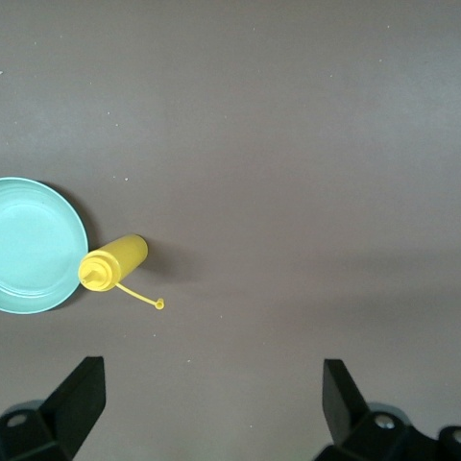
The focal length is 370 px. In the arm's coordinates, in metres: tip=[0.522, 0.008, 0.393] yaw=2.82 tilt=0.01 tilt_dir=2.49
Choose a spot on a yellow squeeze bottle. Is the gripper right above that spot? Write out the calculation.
Yellow squeeze bottle: at (102, 271)
Going straight down, the gripper lands at: (229, 240)
Error right in the picture ≈ -0.137 m
Error up in the picture ≈ -0.010 m
Picture right, in the arm's axes = (cos(yaw), sin(yaw)) = (cos(2.82), sin(2.82)) = (-0.949, 0.316)
Picture up, in the arm's axes = (-sin(yaw), cos(yaw)) = (-0.316, -0.949)
Move = error right × picture right + error up × picture up = -0.137 × (-0.949, 0.316) + (-0.010) × (-0.316, -0.949) = (0.133, -0.034) m
New position = tip + move = (0.522, 0.008) + (0.133, -0.034) = (0.655, -0.026) m
Length of the move = √(0.133² + (-0.034)²) = 0.137 m
Lined up (within 0.02 m)? 0.137 ≥ 0.02, so no
